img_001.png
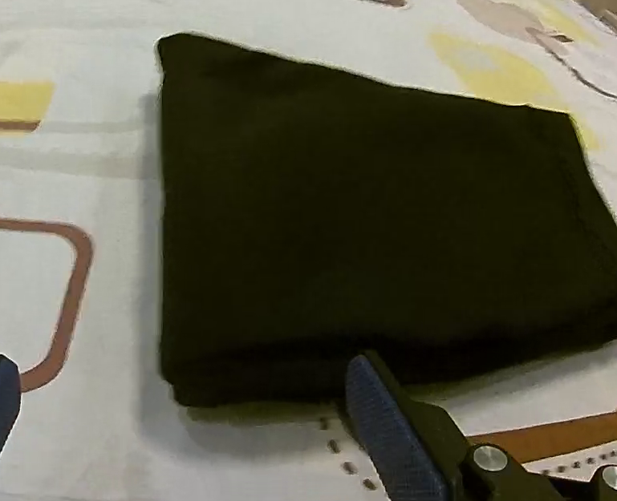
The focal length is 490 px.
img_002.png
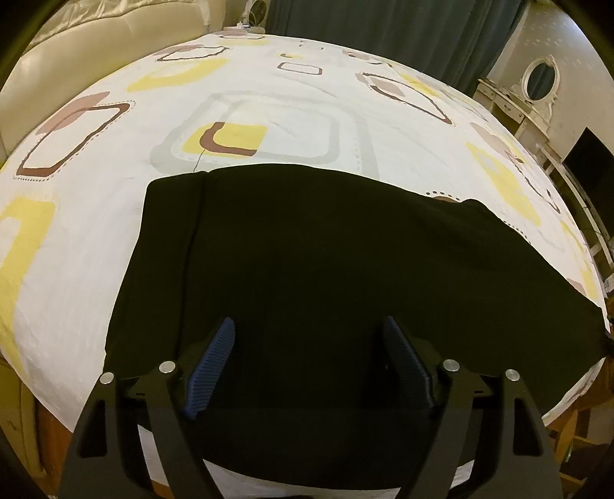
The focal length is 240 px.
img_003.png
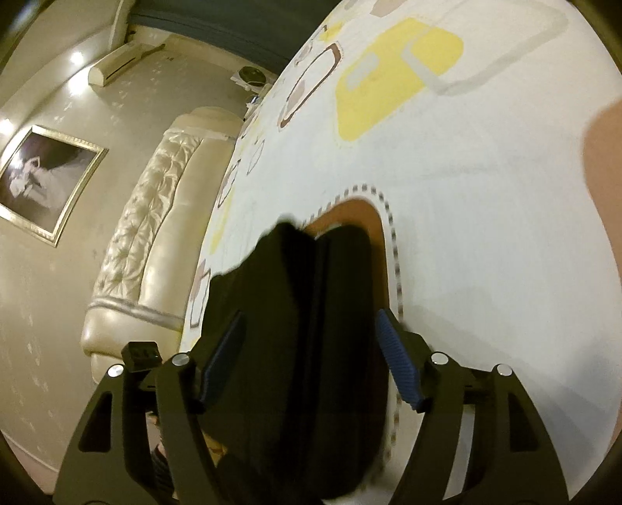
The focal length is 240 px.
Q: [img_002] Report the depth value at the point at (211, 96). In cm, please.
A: 28.6
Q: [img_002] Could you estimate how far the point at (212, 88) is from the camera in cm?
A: 30.3
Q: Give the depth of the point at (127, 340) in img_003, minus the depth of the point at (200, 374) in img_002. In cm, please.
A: 74.3
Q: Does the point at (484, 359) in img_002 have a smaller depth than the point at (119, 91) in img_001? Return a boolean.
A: True
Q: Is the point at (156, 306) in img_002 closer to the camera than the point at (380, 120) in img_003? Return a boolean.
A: True
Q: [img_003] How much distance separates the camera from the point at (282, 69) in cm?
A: 228.5
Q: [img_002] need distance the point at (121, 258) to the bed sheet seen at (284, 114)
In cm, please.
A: 25.5
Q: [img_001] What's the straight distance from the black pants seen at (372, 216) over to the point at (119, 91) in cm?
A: 21.8
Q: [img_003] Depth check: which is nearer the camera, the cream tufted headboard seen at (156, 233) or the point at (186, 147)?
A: cream tufted headboard seen at (156, 233)
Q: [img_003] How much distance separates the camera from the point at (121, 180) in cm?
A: 128.9
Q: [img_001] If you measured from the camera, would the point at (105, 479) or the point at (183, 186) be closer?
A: point at (105, 479)
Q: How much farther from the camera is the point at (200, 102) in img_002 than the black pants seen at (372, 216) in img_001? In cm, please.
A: 4.0
